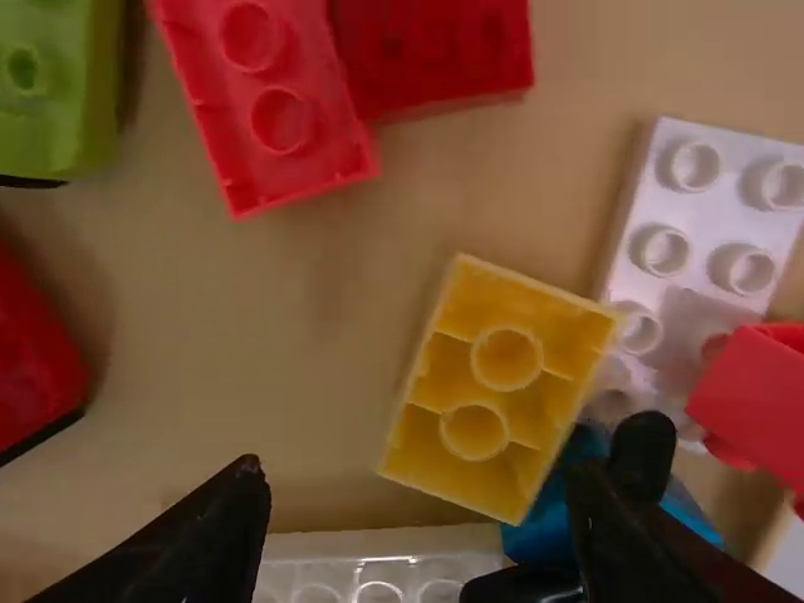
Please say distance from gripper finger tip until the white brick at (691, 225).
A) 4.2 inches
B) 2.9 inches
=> B
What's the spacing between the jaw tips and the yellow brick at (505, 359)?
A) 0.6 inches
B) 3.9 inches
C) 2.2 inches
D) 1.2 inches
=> D
